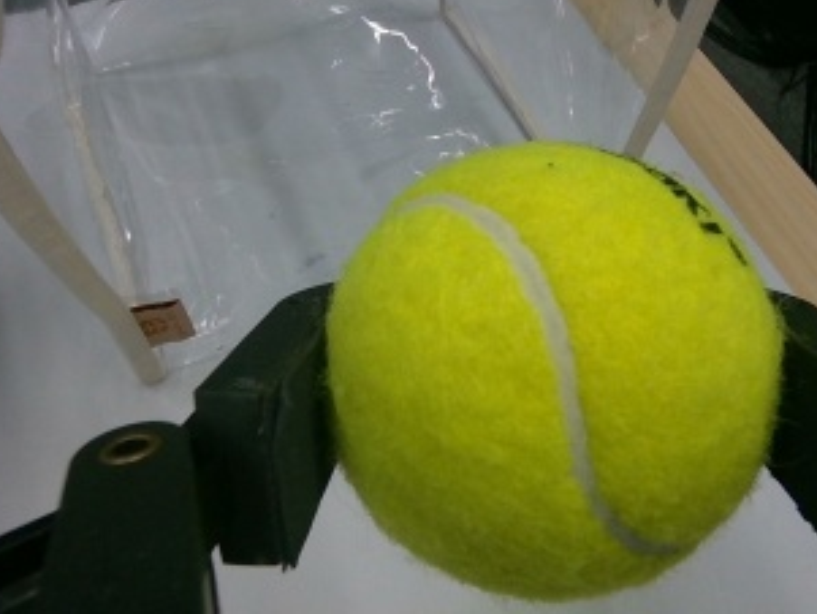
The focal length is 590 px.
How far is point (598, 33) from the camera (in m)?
0.437
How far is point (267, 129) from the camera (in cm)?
34.7
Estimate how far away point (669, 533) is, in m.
0.068
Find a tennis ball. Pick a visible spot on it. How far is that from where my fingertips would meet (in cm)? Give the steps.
Where the fingertips would meet: at (537, 321), depth ≈ 11.2 cm
Tennis ball: at (557, 338), depth ≈ 6.3 cm
Ahead = object depth - fingertip depth = 6.3 - 11.2 = -4.9 cm
Right of the fingertips ≈ -0.2 cm
Down from the fingertips ≈ -0.1 cm
Straight-line distance = sqrt(ahead^2 + right^2 + down^2) = sqrt((-4.9)^2 + (-0.2)^2 + (-0.1)^2) = 4.9 cm
